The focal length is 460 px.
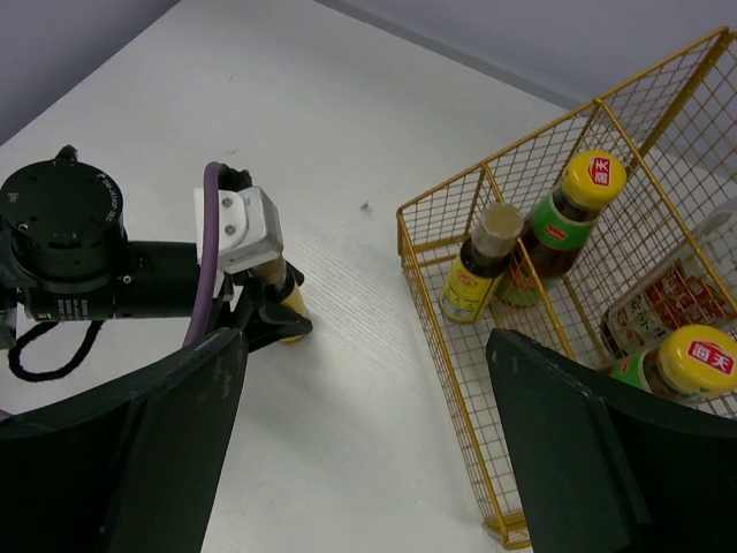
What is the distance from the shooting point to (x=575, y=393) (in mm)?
87

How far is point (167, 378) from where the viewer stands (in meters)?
0.097

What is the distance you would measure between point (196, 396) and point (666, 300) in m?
0.308

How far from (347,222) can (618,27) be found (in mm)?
363

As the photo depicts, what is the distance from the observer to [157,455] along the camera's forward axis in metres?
0.090

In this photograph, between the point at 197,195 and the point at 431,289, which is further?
the point at 431,289

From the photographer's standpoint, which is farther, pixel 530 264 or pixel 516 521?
pixel 516 521

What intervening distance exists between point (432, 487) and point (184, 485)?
337mm

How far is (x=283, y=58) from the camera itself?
640 mm

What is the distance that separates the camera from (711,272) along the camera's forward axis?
25.4 cm

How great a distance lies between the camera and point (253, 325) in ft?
1.180

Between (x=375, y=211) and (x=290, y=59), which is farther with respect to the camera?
(x=290, y=59)

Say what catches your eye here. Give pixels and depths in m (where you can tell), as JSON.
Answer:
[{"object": "white-red label", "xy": [667, 296], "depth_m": 0.297}, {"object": "basket", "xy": [484, 398]}, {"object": "short yellow-label bottle", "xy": [298, 304], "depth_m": 0.402}]

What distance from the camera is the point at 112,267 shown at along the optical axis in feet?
0.894

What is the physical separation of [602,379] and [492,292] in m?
0.263

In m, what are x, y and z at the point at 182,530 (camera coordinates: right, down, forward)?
(-0.041, 0.058, 0.102)

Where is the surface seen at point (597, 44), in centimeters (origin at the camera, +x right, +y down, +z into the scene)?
(26.7, -26.4, 51.5)

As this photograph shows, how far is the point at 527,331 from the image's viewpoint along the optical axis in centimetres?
44.0
